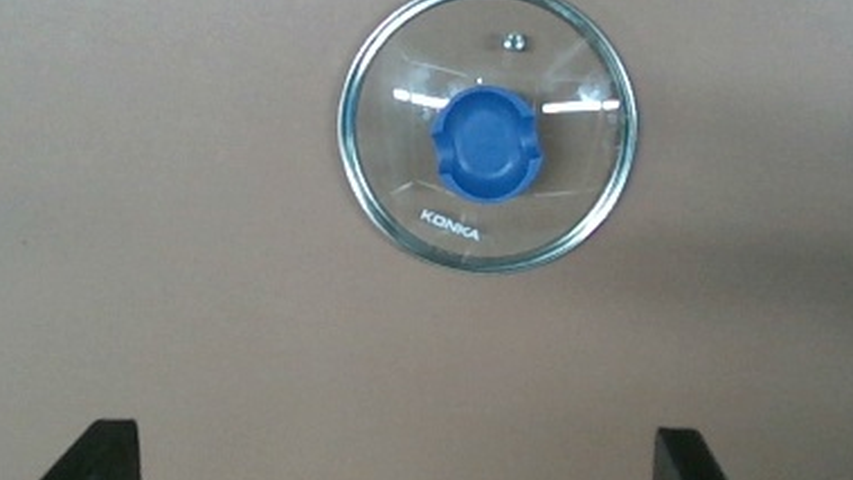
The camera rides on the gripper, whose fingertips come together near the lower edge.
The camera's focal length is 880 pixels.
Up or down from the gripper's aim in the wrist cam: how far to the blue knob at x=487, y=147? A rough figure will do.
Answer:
You need 4 cm up.
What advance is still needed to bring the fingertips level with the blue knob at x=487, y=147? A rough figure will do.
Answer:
Approx. 30 cm.
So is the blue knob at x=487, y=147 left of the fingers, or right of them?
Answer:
Right.
